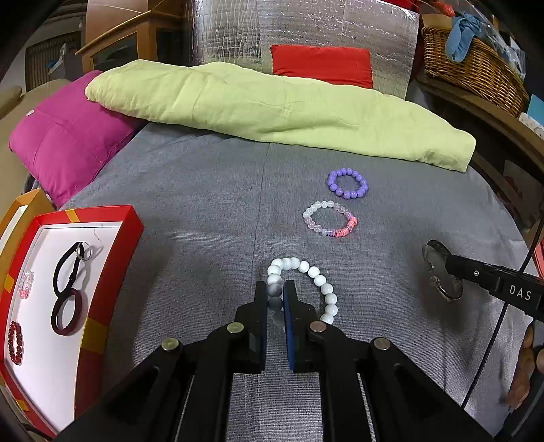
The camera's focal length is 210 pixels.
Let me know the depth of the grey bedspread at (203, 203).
~0.226 metres
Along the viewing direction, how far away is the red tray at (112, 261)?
~0.136 metres
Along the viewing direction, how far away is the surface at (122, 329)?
~0.123 metres
